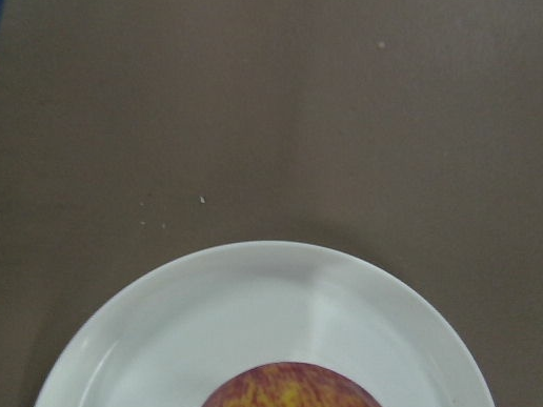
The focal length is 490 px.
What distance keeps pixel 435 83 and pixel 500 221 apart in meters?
0.07

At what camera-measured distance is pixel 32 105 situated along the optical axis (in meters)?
0.20

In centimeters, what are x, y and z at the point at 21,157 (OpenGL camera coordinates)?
(-10.2, 1.9, -19.8)

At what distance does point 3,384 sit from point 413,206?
7.24 inches

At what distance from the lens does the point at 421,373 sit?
7.87 inches

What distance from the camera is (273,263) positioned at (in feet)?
0.64

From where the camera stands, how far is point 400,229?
0.690 ft

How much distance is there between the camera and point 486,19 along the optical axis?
222 millimetres

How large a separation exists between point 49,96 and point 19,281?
77mm

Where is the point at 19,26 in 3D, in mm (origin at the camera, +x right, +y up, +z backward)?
(-104, 73, -202)

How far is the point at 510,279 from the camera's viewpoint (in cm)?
21.3

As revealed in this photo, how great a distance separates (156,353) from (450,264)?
12.9 cm

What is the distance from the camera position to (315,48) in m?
0.21

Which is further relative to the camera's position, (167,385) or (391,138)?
(391,138)

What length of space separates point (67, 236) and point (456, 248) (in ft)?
0.54

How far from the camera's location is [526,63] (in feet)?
0.73

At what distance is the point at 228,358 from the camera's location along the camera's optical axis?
196 millimetres

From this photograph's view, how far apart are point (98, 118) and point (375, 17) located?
126mm

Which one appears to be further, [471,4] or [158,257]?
[471,4]

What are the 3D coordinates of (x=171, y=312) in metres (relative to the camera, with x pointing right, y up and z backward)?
(-0.040, -0.044, -0.192)
